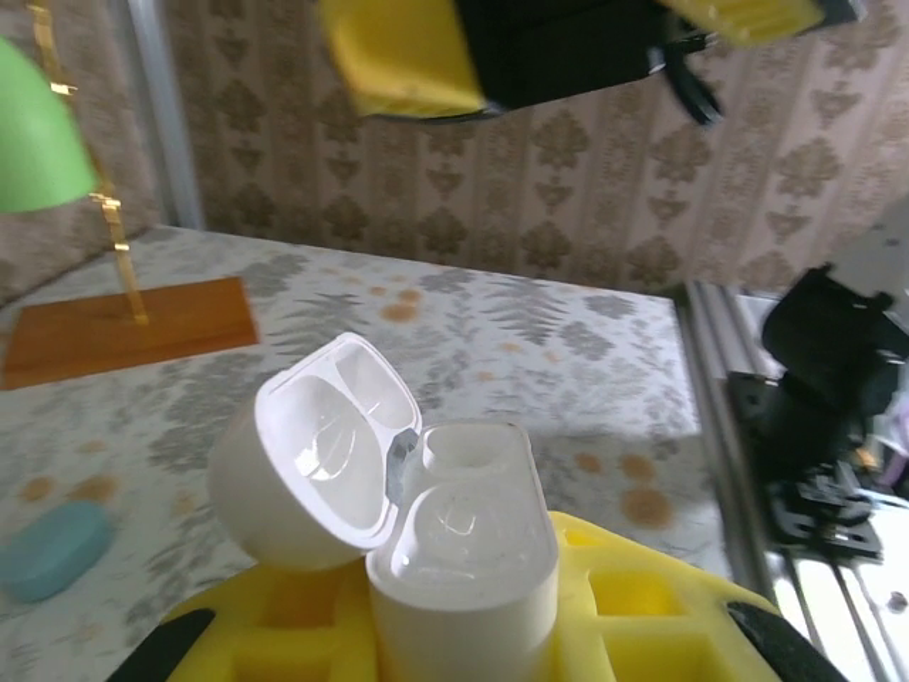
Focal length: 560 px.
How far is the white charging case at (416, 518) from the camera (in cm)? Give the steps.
Actual span ~ 4.0 cm
Opposite edges: (264, 385), (550, 635)
Span in the image = sqrt((550 - 264)**2 + (635 - 385)**2) = 380 px
Distance = focal length * actual span / span in the image = 560 * 4.0 / 380 = 5.9 cm
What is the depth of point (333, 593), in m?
0.066
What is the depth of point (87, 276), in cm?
64.5
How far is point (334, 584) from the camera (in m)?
0.066
